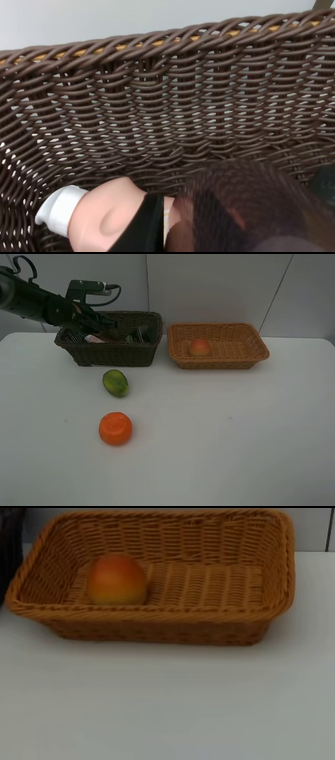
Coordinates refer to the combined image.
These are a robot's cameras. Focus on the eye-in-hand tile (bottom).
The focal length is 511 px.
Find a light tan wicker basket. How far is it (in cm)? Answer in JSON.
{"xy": [155, 628], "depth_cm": 54.2}
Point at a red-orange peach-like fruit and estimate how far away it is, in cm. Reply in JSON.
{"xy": [118, 580], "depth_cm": 56.3}
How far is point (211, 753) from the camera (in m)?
0.467
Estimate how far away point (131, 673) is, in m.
0.542
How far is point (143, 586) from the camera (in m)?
0.592
